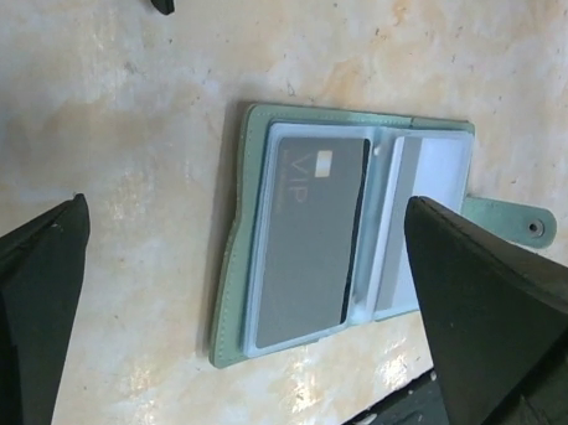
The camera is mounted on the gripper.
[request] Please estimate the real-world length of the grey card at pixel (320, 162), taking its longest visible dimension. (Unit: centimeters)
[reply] 8.6
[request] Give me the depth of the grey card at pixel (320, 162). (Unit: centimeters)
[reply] 21.8
